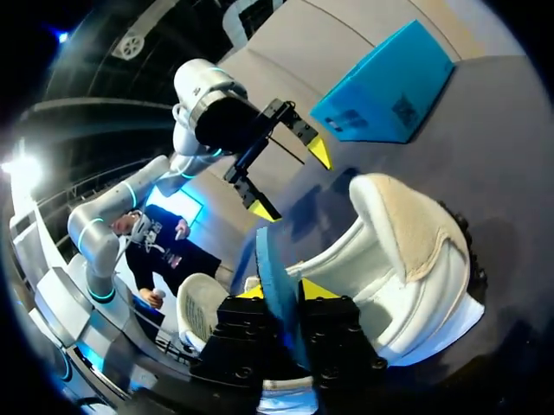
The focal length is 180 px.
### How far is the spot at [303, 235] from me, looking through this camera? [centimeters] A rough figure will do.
38 cm

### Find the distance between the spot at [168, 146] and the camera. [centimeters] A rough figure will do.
406 cm

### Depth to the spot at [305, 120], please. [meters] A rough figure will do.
1.53 m

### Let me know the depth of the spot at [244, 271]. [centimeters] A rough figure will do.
58 cm

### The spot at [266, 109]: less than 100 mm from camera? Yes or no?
no

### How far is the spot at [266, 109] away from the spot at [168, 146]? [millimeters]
5411 mm

